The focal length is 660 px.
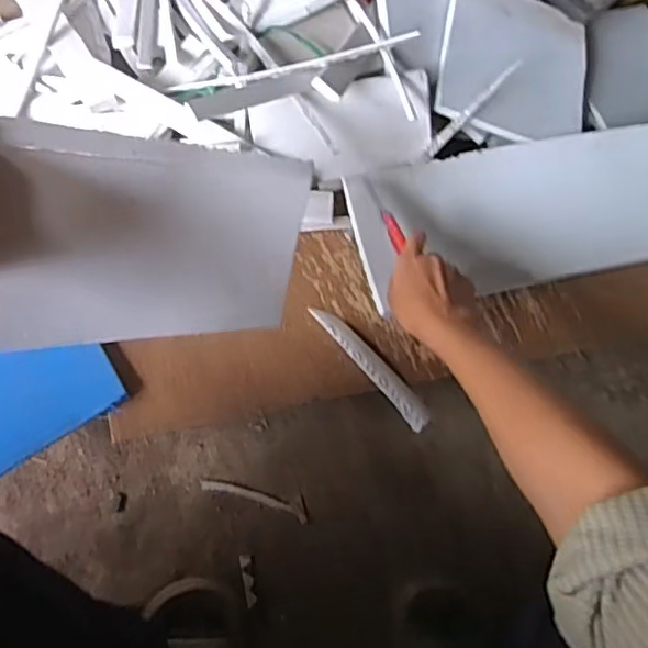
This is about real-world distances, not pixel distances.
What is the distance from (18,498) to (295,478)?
0.952 feet

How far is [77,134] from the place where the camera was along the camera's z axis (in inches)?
16.70

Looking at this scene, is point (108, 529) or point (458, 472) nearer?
point (108, 529)

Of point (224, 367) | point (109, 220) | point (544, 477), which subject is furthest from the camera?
point (224, 367)

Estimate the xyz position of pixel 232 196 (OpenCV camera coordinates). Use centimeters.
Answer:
(-7.5, -10.2, 51.2)

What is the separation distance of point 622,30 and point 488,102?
297 mm

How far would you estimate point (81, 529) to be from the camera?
26.15 inches

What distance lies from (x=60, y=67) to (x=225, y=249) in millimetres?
355

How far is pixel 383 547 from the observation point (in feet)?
2.31

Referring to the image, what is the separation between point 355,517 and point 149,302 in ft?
1.11

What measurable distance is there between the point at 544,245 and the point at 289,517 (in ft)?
1.27

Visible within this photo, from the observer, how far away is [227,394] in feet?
2.16

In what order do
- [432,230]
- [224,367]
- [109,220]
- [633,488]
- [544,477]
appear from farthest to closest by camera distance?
[432,230] > [224,367] > [109,220] > [544,477] > [633,488]

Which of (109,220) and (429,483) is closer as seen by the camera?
(109,220)

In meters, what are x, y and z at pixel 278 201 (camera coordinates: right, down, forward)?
(-0.040, -0.101, 0.532)

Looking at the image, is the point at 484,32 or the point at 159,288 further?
the point at 484,32

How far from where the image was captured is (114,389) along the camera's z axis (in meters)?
0.63

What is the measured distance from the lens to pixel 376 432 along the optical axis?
755 millimetres

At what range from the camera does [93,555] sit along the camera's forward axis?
2.167 feet

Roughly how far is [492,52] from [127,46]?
0.40 meters

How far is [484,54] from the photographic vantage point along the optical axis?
722 mm

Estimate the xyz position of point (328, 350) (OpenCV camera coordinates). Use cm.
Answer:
(0.0, 2.5, 67.8)

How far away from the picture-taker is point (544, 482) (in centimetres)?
42.3
